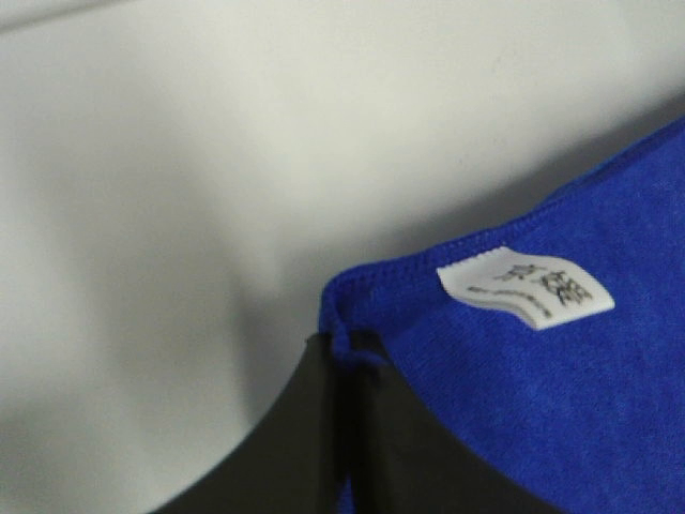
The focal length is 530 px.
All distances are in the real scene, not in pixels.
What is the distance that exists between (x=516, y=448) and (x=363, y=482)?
0.102 meters

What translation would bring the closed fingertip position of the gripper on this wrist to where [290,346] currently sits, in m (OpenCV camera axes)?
(-0.016, 0.005, 0.051)

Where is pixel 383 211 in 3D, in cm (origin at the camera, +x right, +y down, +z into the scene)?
(1.6, -0.8, 19.0)

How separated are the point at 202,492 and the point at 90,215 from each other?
114mm

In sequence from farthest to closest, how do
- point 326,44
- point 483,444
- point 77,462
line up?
point 326,44
point 483,444
point 77,462

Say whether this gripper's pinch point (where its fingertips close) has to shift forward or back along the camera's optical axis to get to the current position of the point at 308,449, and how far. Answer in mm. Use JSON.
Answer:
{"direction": "back", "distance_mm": 47}

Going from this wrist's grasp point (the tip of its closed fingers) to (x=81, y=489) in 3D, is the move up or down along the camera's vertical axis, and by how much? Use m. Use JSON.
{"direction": "down", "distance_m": 0.038}

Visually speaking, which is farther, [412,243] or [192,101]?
[412,243]

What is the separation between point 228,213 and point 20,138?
0.061 m

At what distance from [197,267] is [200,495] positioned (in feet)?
0.354

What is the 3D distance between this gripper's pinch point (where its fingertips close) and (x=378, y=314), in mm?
40

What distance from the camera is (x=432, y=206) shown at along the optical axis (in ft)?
0.651

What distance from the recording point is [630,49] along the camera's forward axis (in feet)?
0.821

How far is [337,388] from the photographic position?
0.096 metres

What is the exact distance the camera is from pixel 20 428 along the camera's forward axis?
0.142 m

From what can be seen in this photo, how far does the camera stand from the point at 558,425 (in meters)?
0.176

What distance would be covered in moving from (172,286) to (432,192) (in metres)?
0.099

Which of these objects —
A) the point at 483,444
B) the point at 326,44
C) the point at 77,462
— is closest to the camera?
the point at 77,462

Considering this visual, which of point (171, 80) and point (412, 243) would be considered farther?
point (412, 243)

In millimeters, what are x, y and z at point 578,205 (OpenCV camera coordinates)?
(86, -10, 192)

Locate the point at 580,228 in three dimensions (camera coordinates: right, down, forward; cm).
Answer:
(8.7, -0.2, 19.2)

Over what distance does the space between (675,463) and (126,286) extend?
0.638ft

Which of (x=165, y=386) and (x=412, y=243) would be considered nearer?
(x=165, y=386)

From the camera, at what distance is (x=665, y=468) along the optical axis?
18.5cm

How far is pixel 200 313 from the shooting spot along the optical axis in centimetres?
16.3

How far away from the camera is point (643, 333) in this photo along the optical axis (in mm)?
193

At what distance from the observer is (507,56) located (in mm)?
221
